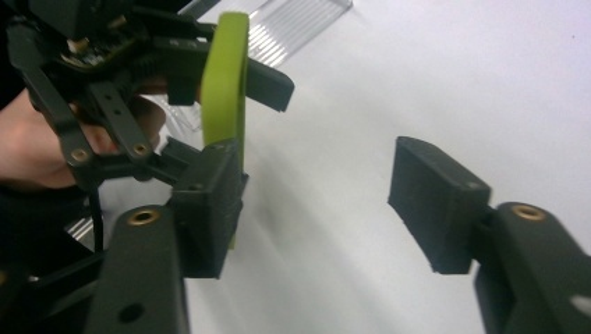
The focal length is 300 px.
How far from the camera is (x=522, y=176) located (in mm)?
221

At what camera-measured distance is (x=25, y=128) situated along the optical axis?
0.159m

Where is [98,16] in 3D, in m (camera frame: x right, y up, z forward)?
(-0.099, 0.076, 0.151)

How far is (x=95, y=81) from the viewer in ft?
0.481

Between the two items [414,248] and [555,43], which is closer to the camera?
[414,248]

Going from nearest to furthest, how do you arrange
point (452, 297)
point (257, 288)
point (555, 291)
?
point (555, 291)
point (452, 297)
point (257, 288)

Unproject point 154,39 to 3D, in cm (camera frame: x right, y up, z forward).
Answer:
(-8.1, 7.3, 17.2)

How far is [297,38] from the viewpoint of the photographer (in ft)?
1.228

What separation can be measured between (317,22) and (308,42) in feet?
0.104

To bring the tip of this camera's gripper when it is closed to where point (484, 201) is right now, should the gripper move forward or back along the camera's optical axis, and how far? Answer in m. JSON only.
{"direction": "back", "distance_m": 0.039}

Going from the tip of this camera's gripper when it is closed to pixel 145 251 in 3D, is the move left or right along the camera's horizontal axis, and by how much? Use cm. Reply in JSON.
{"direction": "left", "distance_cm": 3.9}

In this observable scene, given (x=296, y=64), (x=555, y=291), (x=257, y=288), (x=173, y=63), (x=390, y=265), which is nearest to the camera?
(x=555, y=291)

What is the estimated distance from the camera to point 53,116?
129mm

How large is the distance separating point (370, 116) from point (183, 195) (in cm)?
24.5

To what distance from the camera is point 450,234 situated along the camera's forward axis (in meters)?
0.078

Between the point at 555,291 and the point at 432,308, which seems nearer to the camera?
the point at 555,291

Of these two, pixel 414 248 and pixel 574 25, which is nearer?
pixel 414 248

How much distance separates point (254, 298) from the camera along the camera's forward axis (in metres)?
0.244

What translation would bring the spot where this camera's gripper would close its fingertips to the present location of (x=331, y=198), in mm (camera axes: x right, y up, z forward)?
(22, -21, 150)

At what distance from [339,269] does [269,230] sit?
0.230 feet

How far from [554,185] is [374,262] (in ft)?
0.447

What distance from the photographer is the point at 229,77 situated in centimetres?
13.3

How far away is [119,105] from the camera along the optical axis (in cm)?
14.2

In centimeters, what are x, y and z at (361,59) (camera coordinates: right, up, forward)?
(7.2, 11.6, 32.7)

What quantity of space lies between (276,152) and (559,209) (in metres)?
0.226

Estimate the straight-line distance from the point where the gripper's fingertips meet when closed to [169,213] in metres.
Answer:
0.056

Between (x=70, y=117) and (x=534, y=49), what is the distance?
345mm
